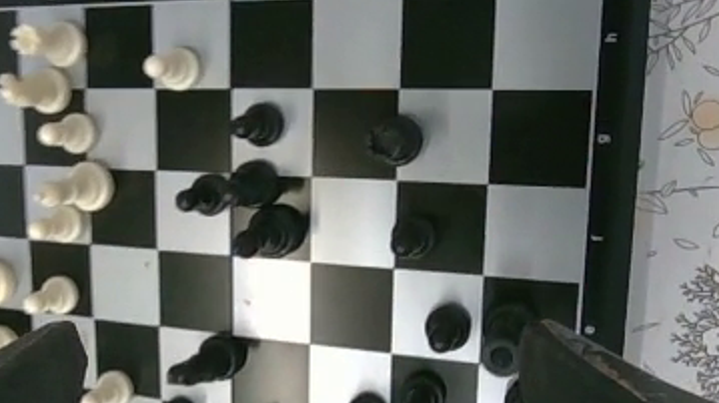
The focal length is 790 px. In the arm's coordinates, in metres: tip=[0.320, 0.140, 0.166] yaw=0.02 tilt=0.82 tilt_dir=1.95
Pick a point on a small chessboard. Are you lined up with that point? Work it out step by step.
Small chessboard: at (507, 49)
Spot straight below the gripper: (439, 256)
Offset right in the picture ≈ 0.022 m
Offset up in the picture ≈ 0.070 m
Picture right, in the arm's axes = (cos(yaw), sin(yaw)) = (cos(0.02), sin(0.02)) = (1.000, 0.020)
Picture up, in the arm's axes = (-sin(yaw), cos(yaw)) = (-0.020, 1.000)
Move = offset right * picture right + offset up * picture up = 0.022 * (1.000, 0.020) + 0.070 * (-0.020, 1.000) = (0.021, 0.070) m
New position = tip + move = (0.320, 0.140) + (0.021, 0.070) = (0.341, 0.210) m
Length of the move = sqrt(0.021^2 + 0.070^2) = 0.073 m
Lined up (within 0.02 m)? 0.073 >= 0.02, so no
